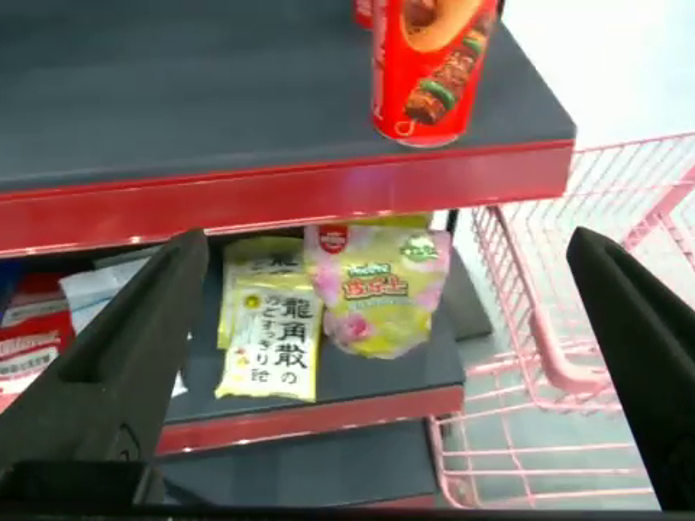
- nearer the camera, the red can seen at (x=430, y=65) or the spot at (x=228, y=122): red can seen at (x=430, y=65)
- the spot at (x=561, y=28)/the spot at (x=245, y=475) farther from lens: spot at (x=561, y=28)
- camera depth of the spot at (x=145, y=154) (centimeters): 30.2
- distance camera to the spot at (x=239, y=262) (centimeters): 74.8
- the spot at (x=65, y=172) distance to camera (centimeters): 29.2
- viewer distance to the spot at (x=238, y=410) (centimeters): 62.6
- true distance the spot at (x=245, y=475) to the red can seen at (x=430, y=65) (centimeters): 91.4
